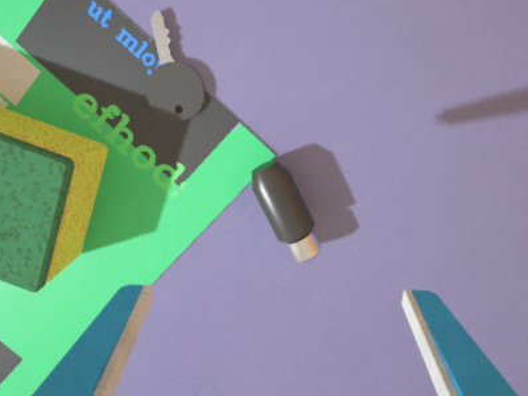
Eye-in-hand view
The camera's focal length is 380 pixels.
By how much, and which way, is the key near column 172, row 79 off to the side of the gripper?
It comes to 5 centimetres left.
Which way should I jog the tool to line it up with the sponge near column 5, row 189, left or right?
For the sponge near column 5, row 189, it's left.
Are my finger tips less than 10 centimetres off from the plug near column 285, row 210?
yes
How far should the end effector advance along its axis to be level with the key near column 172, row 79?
9 centimetres forward.
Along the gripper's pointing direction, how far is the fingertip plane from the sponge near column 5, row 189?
Looks like 5 centimetres.
